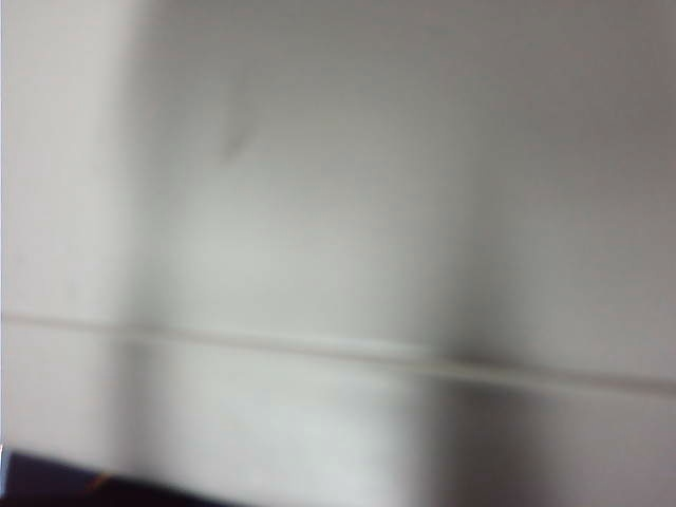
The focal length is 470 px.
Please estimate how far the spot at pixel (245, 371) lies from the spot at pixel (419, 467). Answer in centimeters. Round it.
Approximately 10 cm
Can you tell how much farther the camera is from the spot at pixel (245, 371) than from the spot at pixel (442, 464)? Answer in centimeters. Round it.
Approximately 16 cm
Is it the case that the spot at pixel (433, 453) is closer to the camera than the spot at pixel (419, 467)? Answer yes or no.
Yes
